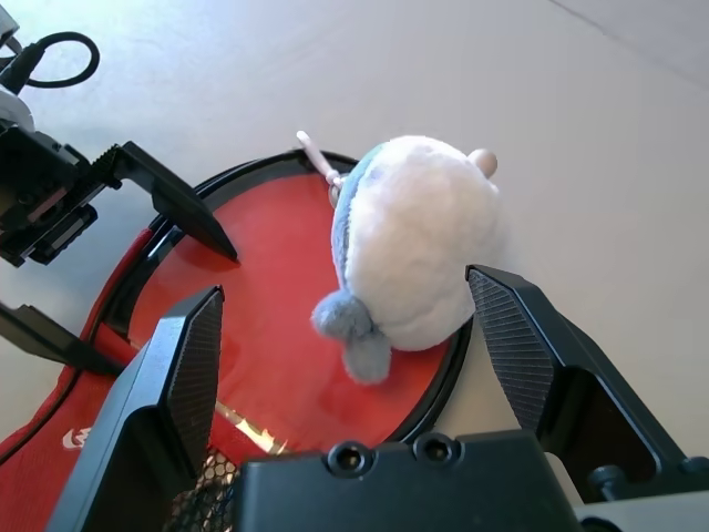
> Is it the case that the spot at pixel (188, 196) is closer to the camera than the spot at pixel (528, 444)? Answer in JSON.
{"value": false}
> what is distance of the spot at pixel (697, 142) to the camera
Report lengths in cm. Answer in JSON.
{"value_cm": 27.9}
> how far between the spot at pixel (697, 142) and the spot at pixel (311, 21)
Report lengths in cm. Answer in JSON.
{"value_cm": 28.2}
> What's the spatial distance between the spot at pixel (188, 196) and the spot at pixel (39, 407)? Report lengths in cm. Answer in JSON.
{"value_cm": 12.5}
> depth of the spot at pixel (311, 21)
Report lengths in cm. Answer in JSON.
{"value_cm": 33.5}
